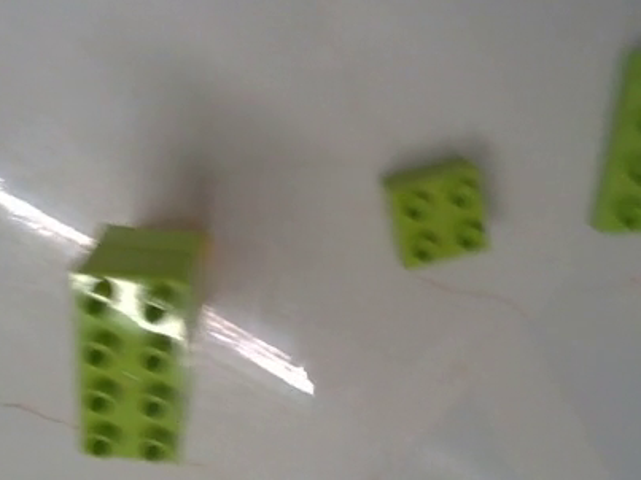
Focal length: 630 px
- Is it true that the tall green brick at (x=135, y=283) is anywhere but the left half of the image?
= no
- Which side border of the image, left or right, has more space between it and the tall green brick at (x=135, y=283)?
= right
